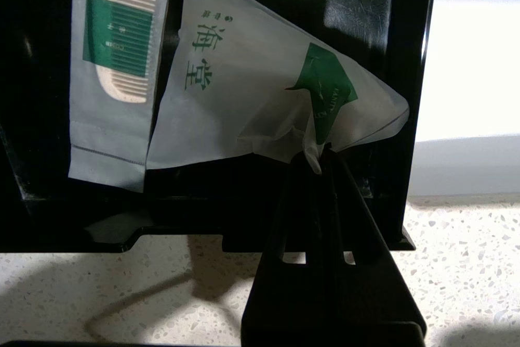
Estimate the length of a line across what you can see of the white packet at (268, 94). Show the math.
Physical span ≈ 10.2 cm
Opposite edges: (169, 72), (403, 125)
Span in the image = √((403 − 169)² + (125 − 72)²) = 240 px
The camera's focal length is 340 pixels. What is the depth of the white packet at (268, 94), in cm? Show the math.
Distance from the camera = focal length × physical span / span in the image = 340 × 10.2 / 240 = 14.4 cm
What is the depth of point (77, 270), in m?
0.215
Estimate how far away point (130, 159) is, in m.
0.173
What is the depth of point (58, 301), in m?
0.223
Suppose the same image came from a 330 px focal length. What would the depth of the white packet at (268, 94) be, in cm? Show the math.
Distance from the camera = focal length × physical span / span in the image = 330 × 10.2 / 240 = 14.0 cm
